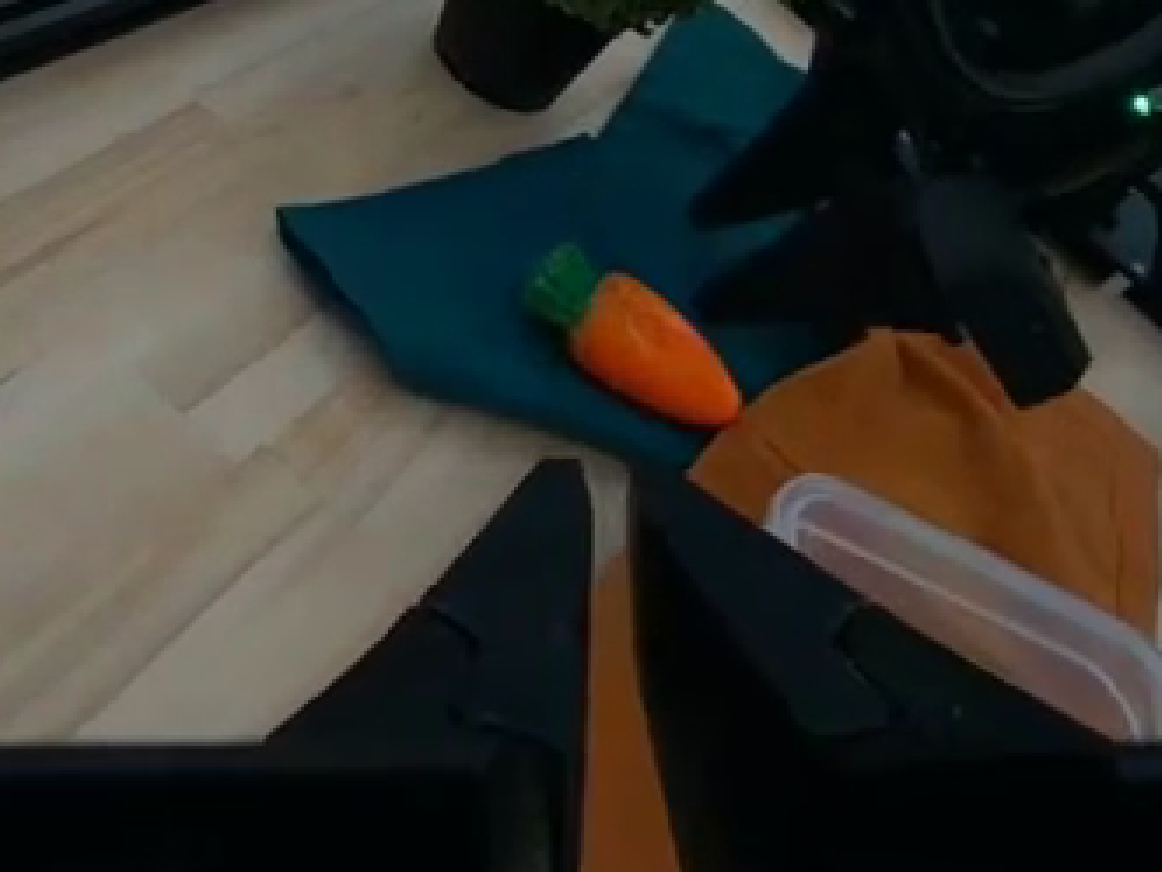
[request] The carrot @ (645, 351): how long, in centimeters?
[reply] 9.1 cm
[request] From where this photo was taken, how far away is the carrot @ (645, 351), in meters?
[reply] 0.404 m
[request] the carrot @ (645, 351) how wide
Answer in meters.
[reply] 0.037 m
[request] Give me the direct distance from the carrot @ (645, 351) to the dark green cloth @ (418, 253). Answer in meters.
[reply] 0.090 m
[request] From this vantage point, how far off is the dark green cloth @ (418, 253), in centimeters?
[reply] 41.6 cm
